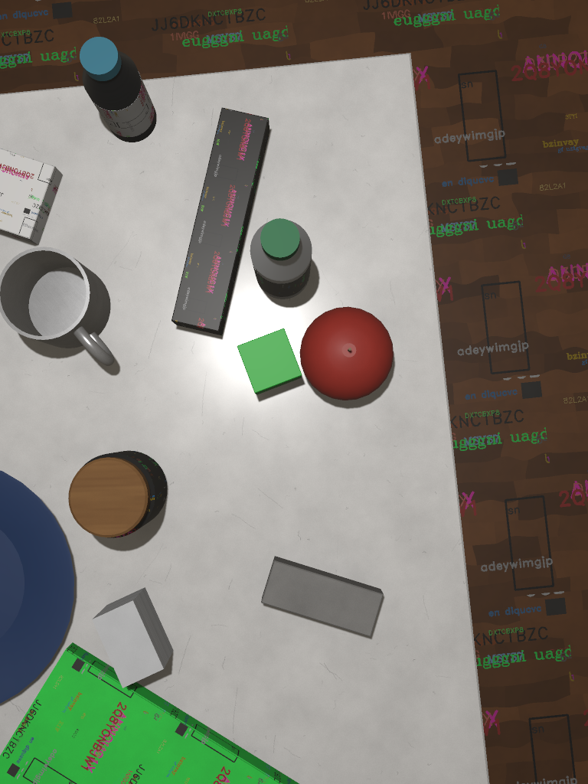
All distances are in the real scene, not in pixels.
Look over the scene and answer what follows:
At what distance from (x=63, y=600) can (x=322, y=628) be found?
23.7 cm

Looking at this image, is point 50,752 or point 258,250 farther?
point 50,752

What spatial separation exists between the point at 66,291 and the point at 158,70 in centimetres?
84.3

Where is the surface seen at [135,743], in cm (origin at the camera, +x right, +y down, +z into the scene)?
(-14.1, 31.2, 76.0)

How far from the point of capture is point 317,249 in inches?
31.48

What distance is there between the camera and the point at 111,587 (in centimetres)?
78.8

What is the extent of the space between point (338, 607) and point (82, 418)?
0.29 metres

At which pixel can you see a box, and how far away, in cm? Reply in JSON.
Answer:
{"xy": [221, 221], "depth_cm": 76.4}

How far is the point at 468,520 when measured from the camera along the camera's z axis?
1466 millimetres

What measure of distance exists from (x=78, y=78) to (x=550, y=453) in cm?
104.7

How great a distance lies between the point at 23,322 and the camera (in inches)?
29.91

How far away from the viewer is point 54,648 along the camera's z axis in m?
0.77

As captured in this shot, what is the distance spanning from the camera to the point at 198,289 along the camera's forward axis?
0.76 meters

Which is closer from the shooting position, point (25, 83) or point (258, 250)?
point (258, 250)

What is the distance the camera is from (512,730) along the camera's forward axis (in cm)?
145.3

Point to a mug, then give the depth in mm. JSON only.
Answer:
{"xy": [56, 301], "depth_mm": 794}

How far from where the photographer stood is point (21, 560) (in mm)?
785

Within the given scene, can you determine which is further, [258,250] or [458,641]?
[458,641]

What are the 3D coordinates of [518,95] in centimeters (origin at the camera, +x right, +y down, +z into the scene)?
(39.2, -51.8, 149.3)
